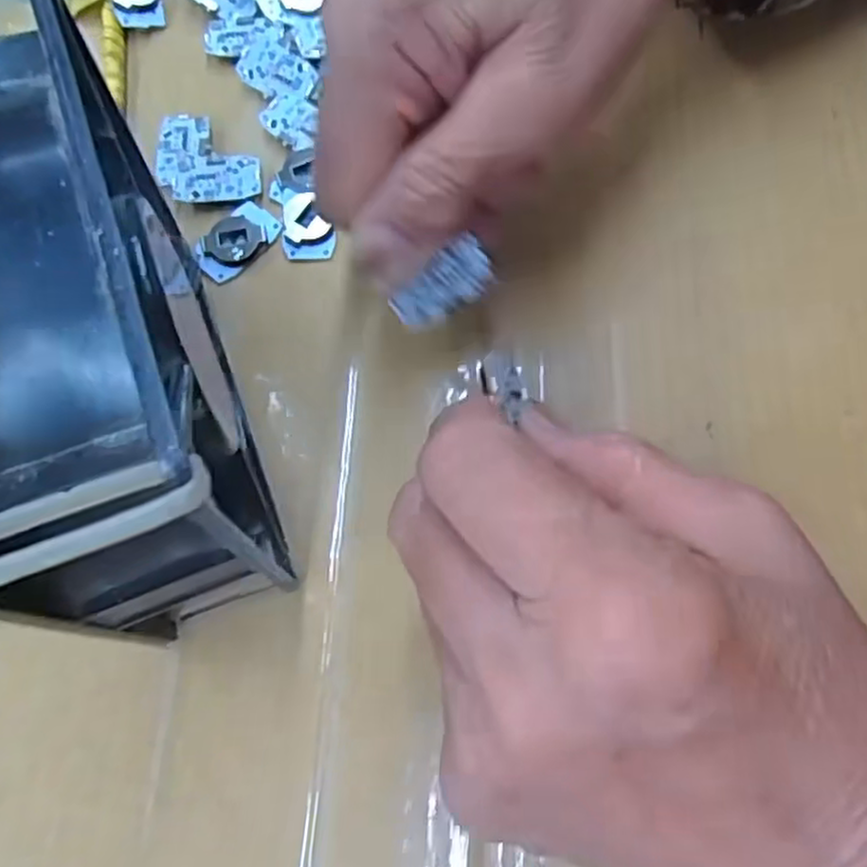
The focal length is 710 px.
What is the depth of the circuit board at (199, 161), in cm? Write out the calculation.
Edges: (155, 163), (260, 163)
Real size ≈ 3.8 cm
Apparent size = 260 - 155 = 105 px
Distance from the camera = focal length × real size / apparent size = 710 × 3.8 / 105 = 25.7 cm
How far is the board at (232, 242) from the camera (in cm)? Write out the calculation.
Edges: (202, 272), (268, 210)
Real size ≈ 3.1 cm
Apparent size = √((268 - 202)² + (272 - 210)²) = 91 px
Distance from the camera = focal length × real size / apparent size = 710 × 3.1 / 91 = 24.2 cm
